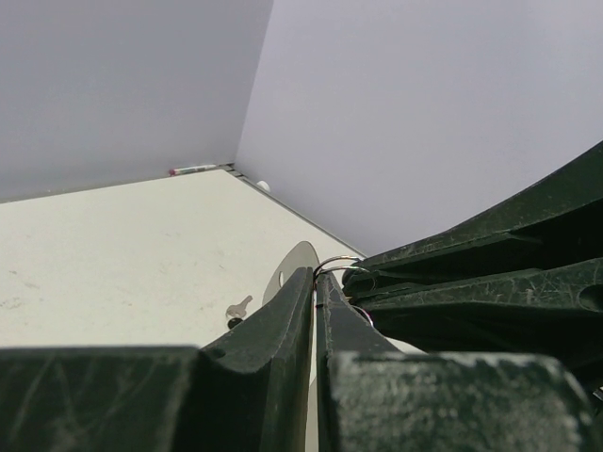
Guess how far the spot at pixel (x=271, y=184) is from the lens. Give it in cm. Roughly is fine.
99cm
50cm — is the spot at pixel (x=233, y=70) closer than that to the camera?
nope
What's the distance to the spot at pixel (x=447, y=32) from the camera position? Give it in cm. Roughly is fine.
68cm
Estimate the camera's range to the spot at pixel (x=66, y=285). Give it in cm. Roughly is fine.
52cm
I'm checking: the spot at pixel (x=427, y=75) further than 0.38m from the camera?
yep
